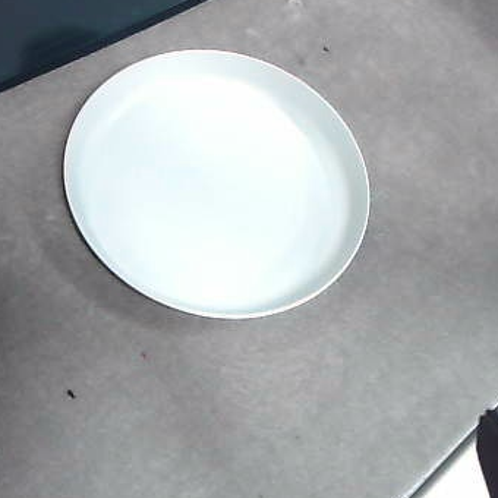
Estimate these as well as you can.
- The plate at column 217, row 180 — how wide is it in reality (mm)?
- Close to 189 mm.
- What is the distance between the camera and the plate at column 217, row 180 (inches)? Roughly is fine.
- Estimated at 17 in.
